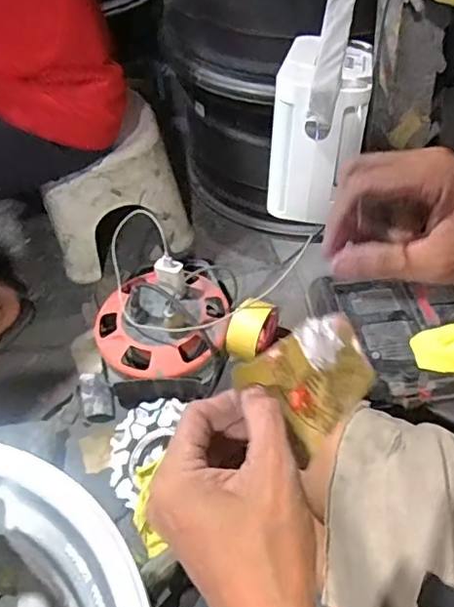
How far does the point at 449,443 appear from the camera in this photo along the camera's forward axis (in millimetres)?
510

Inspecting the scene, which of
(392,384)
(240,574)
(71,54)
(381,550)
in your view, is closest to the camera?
(240,574)

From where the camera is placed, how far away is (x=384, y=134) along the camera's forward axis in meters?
0.601

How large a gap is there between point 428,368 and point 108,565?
387 mm

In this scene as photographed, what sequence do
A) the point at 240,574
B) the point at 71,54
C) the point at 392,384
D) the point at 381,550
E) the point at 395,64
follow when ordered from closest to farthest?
the point at 240,574
the point at 381,550
the point at 395,64
the point at 392,384
the point at 71,54

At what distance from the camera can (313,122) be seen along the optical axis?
547mm

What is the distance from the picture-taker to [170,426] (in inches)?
31.00

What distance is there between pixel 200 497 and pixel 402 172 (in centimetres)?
20.7

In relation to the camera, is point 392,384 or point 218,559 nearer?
point 218,559

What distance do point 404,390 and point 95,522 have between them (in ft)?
1.193

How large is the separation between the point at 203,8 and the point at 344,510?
0.712 meters

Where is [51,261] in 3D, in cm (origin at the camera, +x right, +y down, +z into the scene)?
(-33.6, -8.4, 109.9)

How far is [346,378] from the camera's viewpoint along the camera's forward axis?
0.381 meters

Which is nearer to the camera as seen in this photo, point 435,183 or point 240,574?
point 240,574

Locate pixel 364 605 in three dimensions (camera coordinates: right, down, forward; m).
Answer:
(0.112, 0.241, 0.447)

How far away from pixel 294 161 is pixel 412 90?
0.147 m

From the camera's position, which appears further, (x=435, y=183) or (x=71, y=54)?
(x=71, y=54)

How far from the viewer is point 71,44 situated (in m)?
0.772

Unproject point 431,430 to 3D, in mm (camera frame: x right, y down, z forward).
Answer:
(199, 123, 525)

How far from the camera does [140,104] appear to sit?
986mm

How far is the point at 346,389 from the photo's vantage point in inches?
14.88

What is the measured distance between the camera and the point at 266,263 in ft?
3.346

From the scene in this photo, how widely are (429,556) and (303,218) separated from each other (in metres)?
0.358
